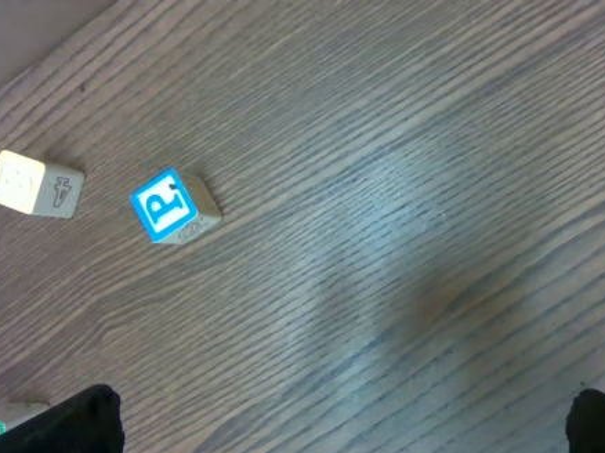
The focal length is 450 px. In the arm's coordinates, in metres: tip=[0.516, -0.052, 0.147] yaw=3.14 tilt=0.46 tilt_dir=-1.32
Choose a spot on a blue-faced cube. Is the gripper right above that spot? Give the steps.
Blue-faced cube: pixel (173, 202)
Where the gripper would land: (390, 314)
Error right in the image: about -0.111 m
Error up in the image: about 0.059 m
Image right, in the arm's axes = (cos(yaw), sin(yaw)) = (cos(3.14), sin(3.14)) = (-1.000, 0.002)
Image up, in the arm's axes = (-sin(yaw), cos(yaw)) = (-0.002, -1.000)
Move = error right * image right + error up * image up = -0.111 * (-1.000, 0.002) + 0.059 * (-0.002, -1.000) = (0.111, -0.059) m
New position = tip + move = (0.516, -0.052) + (0.111, -0.059) = (0.627, -0.111) m
Distance to move = sqrt(0.111^2 + (-0.059)^2) = 0.126 m
Lined up (within 0.02 m)? 0.126 >= 0.02, so no
